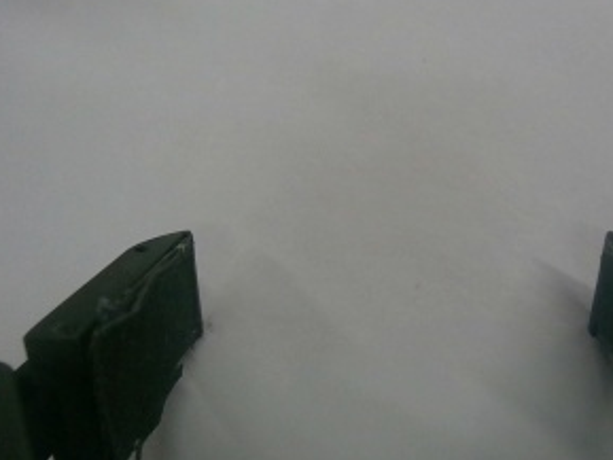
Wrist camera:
Query: Pixel (181, 348) closer than pixel (522, 206)?
Result: yes
Query: Please tell me the depth of the mat at (363, 132) as seen from the camera. Answer in millimetres.
Result: 123 mm
Query: Which is nearer to the camera, would you say: pixel (314, 43) or pixel (499, 312)?
Result: pixel (499, 312)
